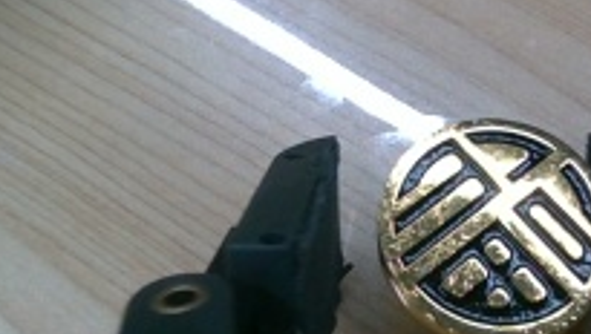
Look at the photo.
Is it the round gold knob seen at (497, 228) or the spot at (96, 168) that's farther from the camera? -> spot at (96, 168)
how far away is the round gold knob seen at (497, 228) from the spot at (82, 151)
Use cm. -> 8.8
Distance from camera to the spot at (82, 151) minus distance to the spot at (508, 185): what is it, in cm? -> 5.2
